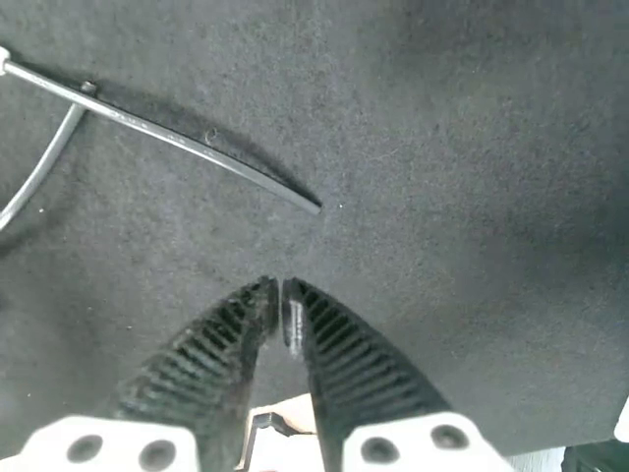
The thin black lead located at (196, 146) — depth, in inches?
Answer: ~6.9 inches.
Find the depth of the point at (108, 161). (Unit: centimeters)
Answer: ~18.2 centimeters.
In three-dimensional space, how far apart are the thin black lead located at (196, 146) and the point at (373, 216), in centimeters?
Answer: ~7.8 centimeters.
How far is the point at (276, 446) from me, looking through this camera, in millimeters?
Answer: ~270 millimeters.
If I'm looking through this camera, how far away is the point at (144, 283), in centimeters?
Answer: ~21.4 centimeters.
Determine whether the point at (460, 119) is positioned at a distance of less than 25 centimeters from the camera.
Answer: Yes.
